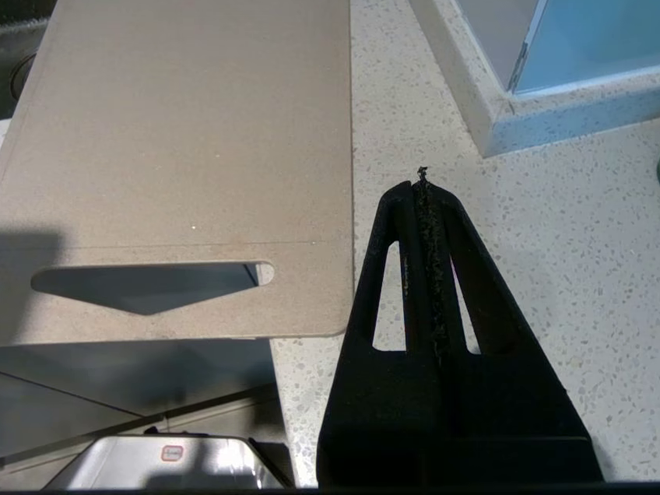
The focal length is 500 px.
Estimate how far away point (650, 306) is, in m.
0.30
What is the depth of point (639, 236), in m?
0.33
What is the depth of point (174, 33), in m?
0.42
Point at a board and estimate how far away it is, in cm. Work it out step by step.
Pixel: (182, 114)
Edge pixels: (1, 145), (351, 139)
Apparent size = sqrt((351 - 1)^2 + (145 - 139)^2) = 350 px
Physical size: about 25.7 cm
Depth = focal length * physical size / apparent size = 500 * 25.7 / 350 = 36.7 cm
